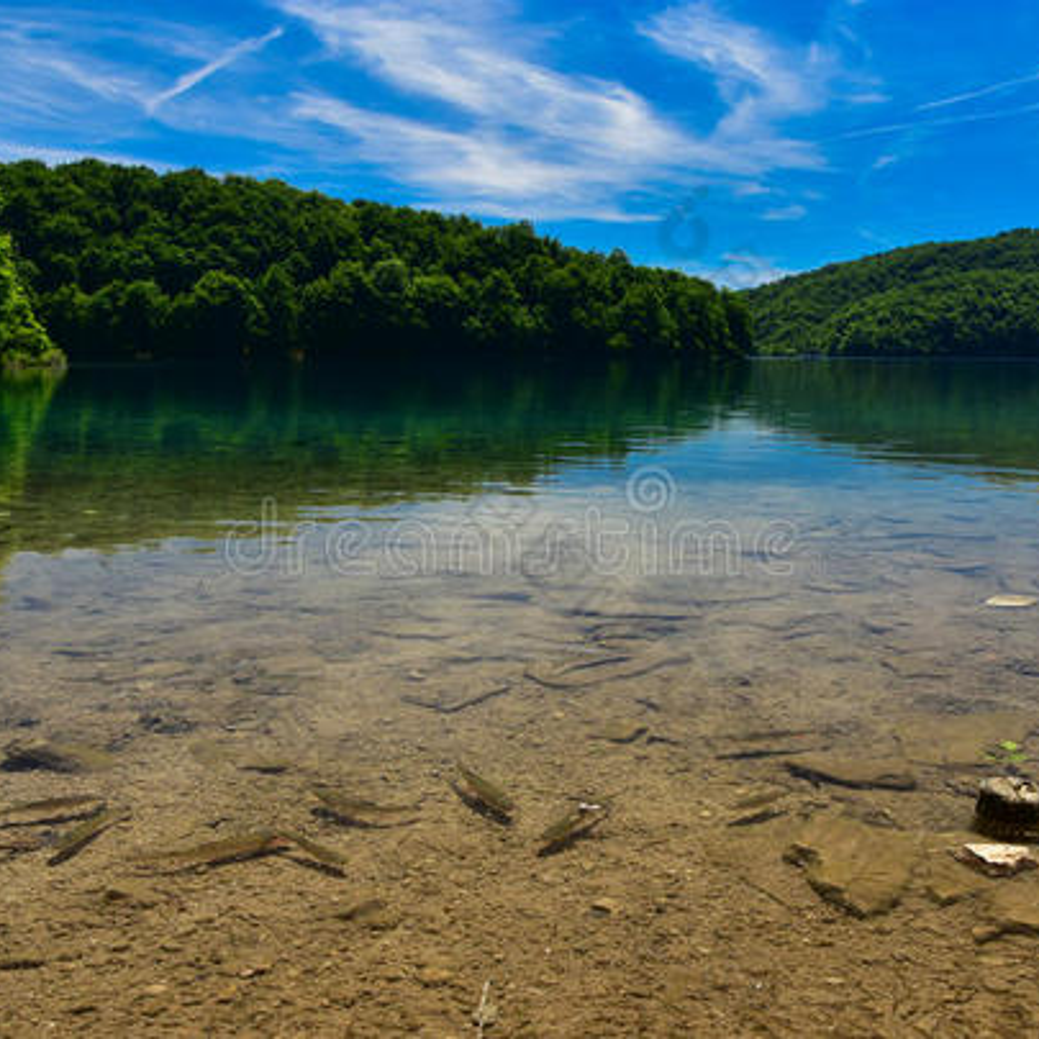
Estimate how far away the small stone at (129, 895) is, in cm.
498.4
